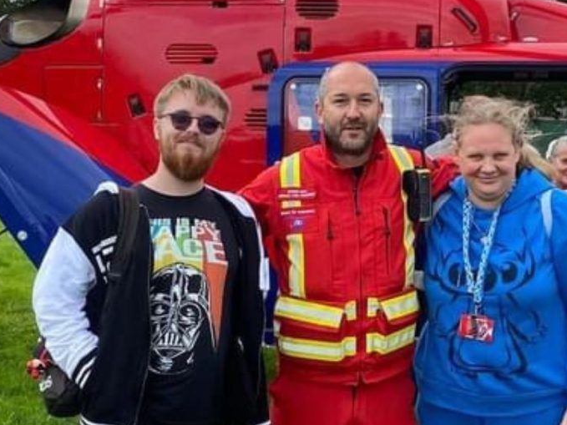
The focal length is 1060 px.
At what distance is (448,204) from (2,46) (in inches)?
169

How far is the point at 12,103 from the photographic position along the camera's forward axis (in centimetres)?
644

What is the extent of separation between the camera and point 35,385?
665 cm

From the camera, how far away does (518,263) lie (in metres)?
2.83

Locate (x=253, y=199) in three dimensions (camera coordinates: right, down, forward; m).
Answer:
(-0.09, -0.04, 3.10)

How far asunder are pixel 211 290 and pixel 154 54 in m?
3.80

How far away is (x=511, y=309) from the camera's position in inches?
112

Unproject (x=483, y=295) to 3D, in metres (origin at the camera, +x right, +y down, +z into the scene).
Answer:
(0.54, 0.22, 2.84)

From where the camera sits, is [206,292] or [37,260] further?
[37,260]

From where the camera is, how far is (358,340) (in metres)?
2.95

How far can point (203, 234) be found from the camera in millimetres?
2785

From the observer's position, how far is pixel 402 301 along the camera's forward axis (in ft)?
9.80

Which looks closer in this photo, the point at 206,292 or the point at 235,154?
the point at 206,292

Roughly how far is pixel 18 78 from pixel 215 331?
4.15 meters

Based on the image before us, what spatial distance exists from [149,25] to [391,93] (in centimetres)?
155

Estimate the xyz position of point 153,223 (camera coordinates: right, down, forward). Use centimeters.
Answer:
(-33, 3, 274)

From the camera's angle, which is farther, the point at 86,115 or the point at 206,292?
the point at 86,115

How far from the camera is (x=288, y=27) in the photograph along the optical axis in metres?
6.23

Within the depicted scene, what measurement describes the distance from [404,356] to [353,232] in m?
0.40

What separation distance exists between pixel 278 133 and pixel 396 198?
118 inches

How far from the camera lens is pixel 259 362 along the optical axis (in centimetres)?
294
